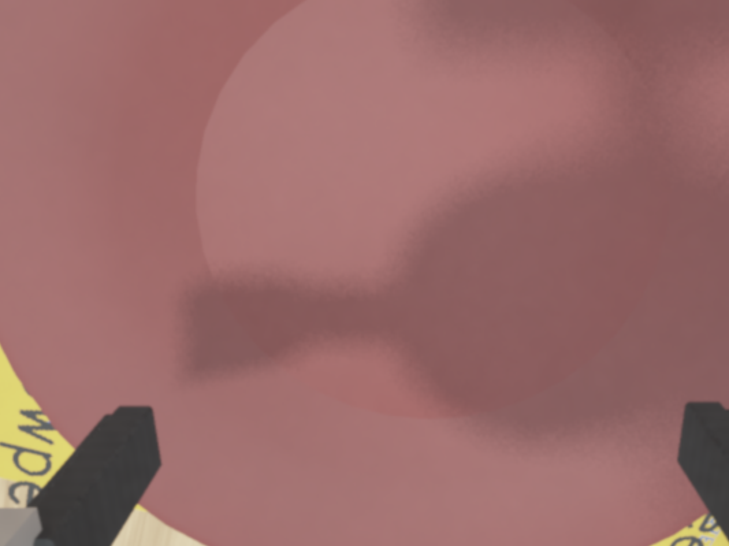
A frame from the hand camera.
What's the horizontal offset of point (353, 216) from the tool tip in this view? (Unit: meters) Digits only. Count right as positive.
-0.015
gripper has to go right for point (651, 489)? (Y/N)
Y
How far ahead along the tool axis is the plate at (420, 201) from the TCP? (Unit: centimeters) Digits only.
3.5
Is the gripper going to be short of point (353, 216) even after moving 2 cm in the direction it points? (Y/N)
Y
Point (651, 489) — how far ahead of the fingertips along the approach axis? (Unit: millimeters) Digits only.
24
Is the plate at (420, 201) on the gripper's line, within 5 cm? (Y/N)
Y
